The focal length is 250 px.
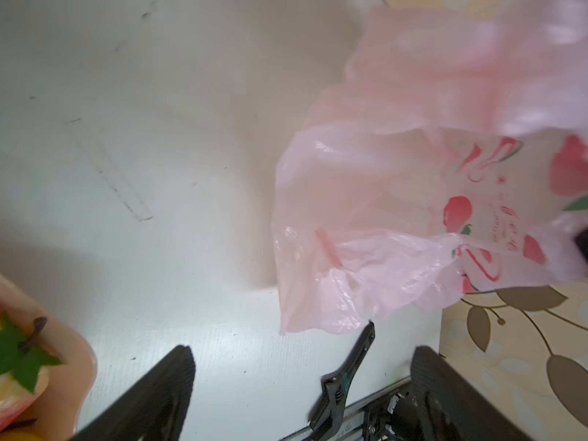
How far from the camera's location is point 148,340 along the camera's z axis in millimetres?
238

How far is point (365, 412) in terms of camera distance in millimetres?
459

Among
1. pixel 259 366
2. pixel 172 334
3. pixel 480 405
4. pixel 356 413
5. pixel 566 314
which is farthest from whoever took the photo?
pixel 566 314

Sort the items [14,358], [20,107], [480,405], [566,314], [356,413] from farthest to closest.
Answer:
[566,314], [356,413], [20,107], [14,358], [480,405]

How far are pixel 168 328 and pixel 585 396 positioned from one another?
841 millimetres

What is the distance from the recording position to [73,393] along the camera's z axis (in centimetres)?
16.1

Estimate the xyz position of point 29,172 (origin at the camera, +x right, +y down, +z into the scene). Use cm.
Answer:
(-19.3, -3.3, 18.8)

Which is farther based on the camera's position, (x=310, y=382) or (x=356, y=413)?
(x=356, y=413)

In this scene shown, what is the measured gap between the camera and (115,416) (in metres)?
0.064

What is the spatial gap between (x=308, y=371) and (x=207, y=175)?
0.299m

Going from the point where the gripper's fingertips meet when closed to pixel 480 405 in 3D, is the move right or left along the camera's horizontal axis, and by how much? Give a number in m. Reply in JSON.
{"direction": "right", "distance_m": 0.045}

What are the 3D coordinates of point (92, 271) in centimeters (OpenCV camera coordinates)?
(-16.7, 4.0, 21.2)

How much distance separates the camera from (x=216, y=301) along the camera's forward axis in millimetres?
277

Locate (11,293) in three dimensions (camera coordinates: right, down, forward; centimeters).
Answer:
(-16.4, 4.0, 14.9)

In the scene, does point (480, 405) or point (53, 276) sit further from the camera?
point (53, 276)

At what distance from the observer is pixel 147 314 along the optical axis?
237 millimetres

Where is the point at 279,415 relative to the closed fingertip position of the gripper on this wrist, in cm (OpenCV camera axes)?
(-2.4, 19.9, 24.2)

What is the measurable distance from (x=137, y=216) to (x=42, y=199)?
0.199 ft

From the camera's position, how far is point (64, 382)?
0.160m

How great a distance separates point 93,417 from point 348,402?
0.374 meters

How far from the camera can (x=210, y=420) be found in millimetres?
278

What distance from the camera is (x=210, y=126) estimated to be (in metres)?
0.266

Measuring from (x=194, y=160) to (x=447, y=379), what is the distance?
0.259m

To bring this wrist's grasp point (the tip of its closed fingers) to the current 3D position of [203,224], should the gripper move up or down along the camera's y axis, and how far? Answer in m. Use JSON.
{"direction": "up", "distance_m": 0.046}

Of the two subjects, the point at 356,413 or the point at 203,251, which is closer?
the point at 203,251

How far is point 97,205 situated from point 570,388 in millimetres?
919

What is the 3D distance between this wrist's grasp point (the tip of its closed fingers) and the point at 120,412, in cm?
5.7
